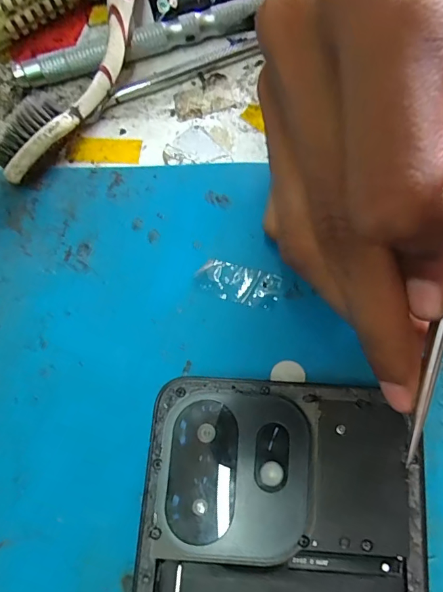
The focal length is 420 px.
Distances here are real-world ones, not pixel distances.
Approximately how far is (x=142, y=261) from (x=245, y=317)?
0.039 meters

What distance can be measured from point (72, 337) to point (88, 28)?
12.5cm

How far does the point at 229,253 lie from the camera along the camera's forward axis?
14.0 cm

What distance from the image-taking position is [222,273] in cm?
13.8

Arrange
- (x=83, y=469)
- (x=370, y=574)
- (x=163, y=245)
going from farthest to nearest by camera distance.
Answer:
(x=163, y=245) > (x=83, y=469) > (x=370, y=574)

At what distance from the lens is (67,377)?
132 mm

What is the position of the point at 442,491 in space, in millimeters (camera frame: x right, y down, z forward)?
(62, 56, 110)

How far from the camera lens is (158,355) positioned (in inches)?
5.20

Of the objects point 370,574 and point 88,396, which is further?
point 88,396

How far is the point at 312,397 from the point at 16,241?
0.110m

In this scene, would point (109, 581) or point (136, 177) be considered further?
point (136, 177)

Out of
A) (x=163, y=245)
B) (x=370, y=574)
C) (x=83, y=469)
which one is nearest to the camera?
(x=370, y=574)

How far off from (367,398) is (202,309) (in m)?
0.057

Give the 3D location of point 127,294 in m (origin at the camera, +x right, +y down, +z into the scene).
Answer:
(-0.030, 0.001, 0.140)

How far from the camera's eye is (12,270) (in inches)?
5.76

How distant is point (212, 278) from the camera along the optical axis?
13.8 cm

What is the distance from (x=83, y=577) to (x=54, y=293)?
3.30 inches

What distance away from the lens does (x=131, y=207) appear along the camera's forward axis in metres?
0.149

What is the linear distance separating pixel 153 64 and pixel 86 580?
17.5cm

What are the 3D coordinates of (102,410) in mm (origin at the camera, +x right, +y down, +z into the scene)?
(-35, 35, 127)

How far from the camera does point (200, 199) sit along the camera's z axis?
148 mm

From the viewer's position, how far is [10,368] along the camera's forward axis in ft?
0.442

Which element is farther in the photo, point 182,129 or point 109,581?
point 182,129
